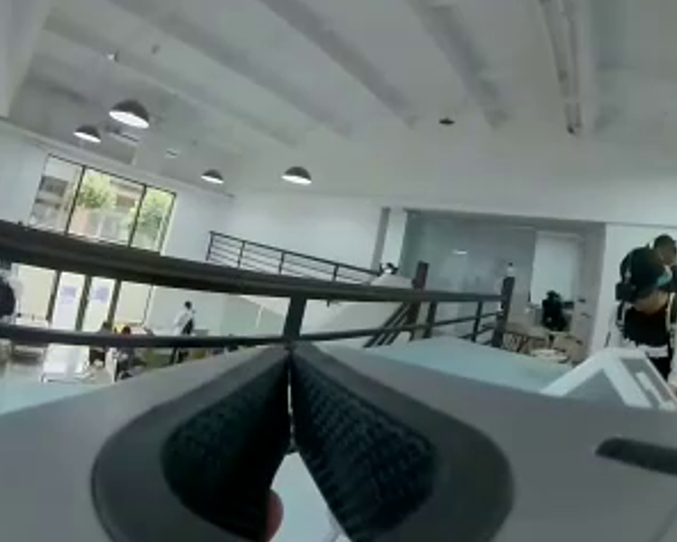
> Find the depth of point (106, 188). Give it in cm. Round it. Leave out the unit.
513
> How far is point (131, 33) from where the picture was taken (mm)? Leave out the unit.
3503
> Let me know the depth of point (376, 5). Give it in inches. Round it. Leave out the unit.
118
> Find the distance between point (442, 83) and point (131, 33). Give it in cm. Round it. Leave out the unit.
458
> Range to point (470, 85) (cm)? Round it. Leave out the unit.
384
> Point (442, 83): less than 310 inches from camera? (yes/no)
Yes
